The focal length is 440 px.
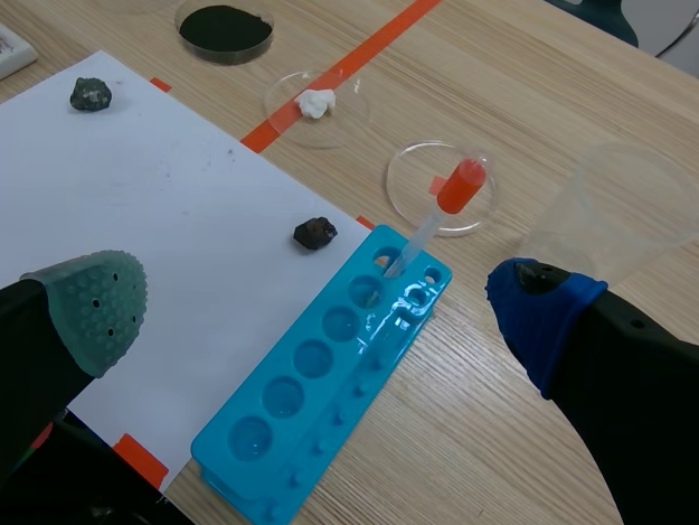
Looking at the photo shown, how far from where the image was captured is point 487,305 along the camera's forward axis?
311mm

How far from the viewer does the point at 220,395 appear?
265mm

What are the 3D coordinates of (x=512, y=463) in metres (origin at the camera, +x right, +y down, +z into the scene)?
(0.100, 0.124, 0.265)

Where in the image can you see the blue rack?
(331, 387)

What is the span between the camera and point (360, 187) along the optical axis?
13.64 inches

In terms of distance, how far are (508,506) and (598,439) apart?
210 millimetres

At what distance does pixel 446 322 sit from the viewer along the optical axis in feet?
0.99

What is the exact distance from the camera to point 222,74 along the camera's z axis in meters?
0.39

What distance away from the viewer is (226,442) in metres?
0.19

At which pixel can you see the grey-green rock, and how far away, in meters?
(91, 95), 0.338 meters

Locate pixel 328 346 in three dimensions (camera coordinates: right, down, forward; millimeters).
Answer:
(-10, 40, 212)

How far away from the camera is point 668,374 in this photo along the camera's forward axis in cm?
6.5

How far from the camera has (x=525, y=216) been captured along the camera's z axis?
0.35 m

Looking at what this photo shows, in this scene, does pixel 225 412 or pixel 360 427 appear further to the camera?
pixel 360 427

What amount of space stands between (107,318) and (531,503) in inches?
10.31

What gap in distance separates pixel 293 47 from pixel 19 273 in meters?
0.29

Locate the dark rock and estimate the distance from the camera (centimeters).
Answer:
[315, 231], 30.1 centimeters

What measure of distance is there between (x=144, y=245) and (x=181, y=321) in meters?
0.06

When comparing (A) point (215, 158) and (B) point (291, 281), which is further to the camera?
(A) point (215, 158)

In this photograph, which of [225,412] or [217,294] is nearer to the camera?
[225,412]
